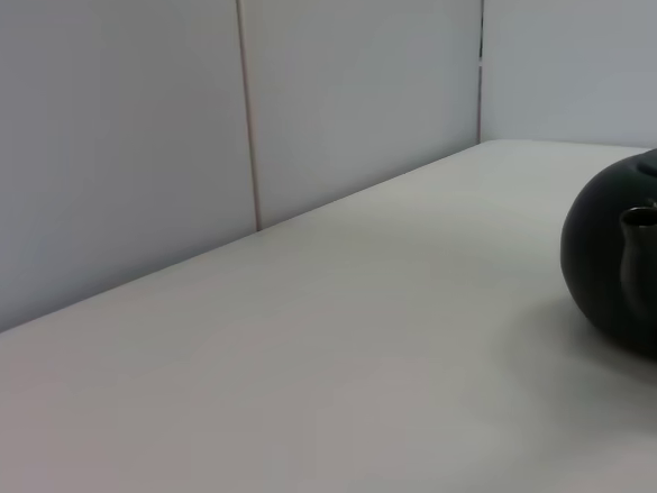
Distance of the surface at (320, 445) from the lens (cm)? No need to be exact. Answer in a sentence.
The depth of the surface at (320, 445) is 28 cm.
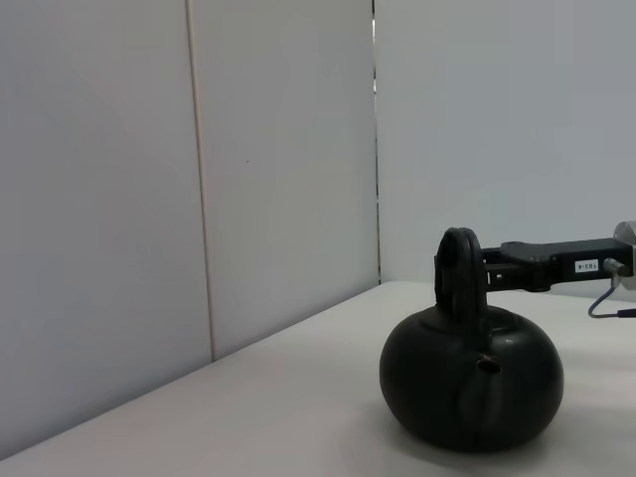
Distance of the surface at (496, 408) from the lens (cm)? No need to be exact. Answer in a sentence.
The depth of the surface at (496, 408) is 41 cm.
